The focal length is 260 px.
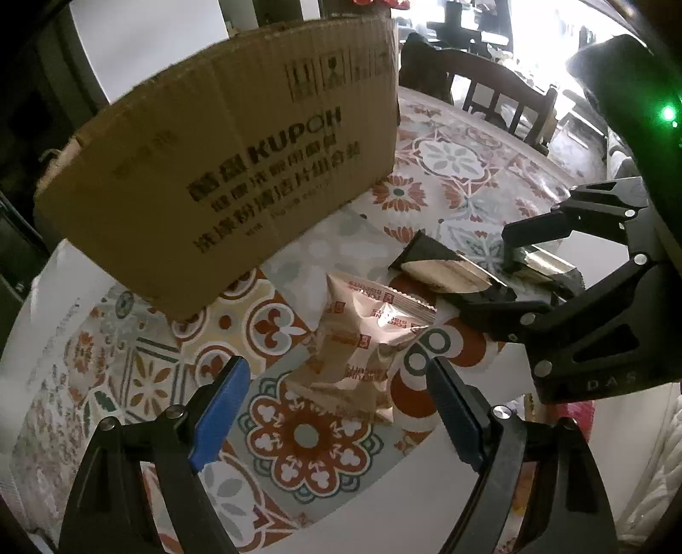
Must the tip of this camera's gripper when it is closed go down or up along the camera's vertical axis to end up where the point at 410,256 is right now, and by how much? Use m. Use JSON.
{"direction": "up", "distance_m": 0.058}

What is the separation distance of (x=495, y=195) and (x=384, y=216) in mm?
119

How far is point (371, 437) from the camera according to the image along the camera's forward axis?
135 mm

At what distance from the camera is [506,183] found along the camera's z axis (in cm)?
21.8

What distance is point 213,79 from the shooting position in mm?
77

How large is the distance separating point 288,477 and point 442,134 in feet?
1.211

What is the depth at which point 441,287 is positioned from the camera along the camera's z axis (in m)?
0.163

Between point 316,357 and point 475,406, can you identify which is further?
point 316,357

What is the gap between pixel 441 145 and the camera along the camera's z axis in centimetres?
25.2

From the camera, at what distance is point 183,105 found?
7.8 cm

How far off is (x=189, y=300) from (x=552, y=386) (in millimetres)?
209

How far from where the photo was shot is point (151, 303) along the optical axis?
0.141m

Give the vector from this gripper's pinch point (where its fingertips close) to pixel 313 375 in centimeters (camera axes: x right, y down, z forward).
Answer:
(-1.3, 1.2, 0.7)

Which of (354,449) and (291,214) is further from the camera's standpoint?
(291,214)

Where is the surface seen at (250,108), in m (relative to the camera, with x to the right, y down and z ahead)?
(-0.043, -0.089, 0.100)

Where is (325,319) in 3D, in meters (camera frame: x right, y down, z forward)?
(-0.007, 0.016, 0.144)

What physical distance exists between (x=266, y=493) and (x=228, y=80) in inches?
8.82

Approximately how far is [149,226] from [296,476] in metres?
0.163

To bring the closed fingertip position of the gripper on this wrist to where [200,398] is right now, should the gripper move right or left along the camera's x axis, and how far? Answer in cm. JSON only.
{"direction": "left", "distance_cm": 5.0}

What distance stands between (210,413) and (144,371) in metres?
0.150

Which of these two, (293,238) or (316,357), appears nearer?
(316,357)

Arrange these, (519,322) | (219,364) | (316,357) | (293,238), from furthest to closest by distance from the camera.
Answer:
(293,238) > (219,364) > (316,357) > (519,322)

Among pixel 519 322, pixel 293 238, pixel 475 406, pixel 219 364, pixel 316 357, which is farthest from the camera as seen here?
pixel 293 238

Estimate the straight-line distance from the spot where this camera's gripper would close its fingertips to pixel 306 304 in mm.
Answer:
59

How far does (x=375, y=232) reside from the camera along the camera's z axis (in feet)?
0.660

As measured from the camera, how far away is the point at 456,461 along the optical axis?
4.76 inches

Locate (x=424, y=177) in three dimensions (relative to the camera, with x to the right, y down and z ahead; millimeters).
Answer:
(83, -109, 227)
